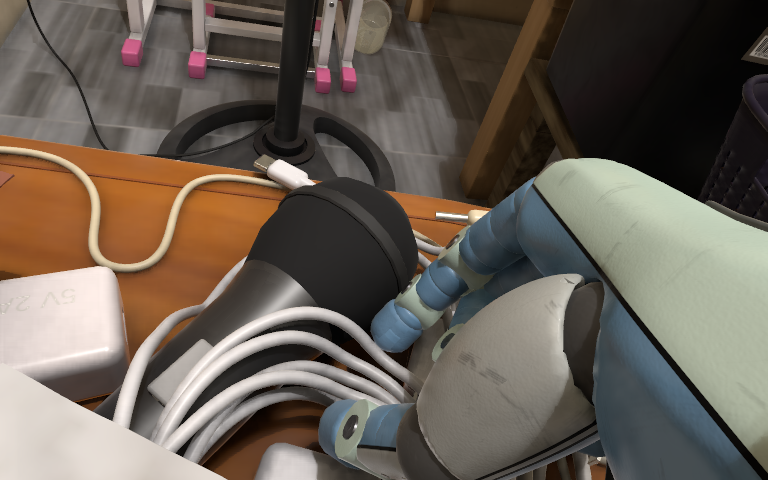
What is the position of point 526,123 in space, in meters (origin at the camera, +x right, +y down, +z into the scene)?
(0.210, -0.171, 0.787)

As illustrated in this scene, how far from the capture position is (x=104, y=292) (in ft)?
0.526

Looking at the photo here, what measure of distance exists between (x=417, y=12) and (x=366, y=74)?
335mm

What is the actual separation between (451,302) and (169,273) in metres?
0.109

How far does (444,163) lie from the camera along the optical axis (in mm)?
1033

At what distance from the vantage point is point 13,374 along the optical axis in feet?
0.361

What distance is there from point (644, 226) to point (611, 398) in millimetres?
26

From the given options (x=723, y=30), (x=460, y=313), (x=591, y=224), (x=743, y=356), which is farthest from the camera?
(x=723, y=30)

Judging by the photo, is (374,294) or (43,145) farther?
(43,145)

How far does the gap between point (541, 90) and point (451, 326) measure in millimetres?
623

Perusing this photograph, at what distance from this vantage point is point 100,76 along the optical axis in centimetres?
98.1

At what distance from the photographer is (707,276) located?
61mm

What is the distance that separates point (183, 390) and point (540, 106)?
0.652m

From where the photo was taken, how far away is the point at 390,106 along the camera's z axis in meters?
1.125

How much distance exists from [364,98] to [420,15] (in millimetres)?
431

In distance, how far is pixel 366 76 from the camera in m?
1.184

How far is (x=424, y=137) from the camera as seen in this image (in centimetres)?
107.7

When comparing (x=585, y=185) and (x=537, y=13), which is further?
(x=537, y=13)

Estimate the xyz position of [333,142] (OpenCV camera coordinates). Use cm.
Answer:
(-9.5, -18.3, 100.1)

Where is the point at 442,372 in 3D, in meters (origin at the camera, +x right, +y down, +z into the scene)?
(0.010, 0.022, 0.088)

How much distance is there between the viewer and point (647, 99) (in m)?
0.483

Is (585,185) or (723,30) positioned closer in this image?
(585,185)

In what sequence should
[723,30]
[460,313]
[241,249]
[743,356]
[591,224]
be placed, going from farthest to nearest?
[723,30] → [241,249] → [460,313] → [591,224] → [743,356]
